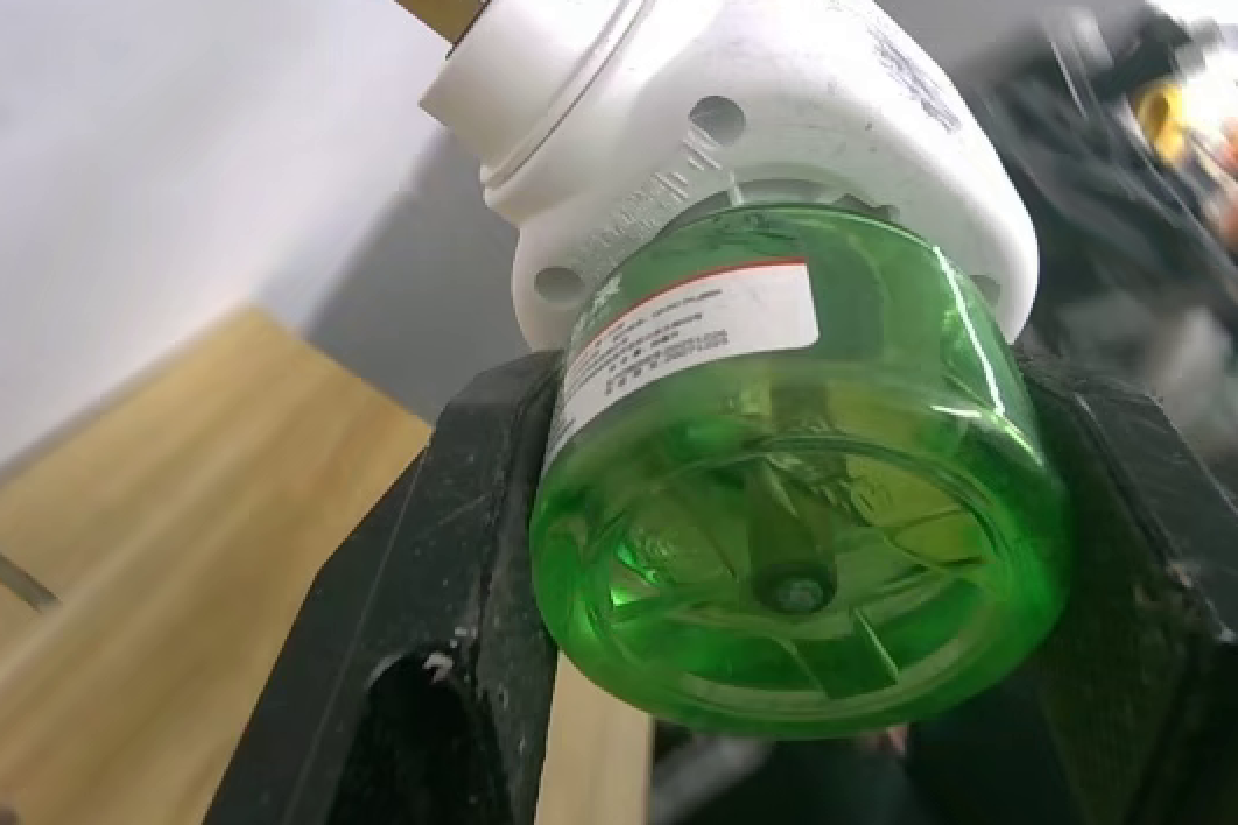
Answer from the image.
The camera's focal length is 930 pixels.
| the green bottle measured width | 3.8 cm |
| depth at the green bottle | 6.6 cm |
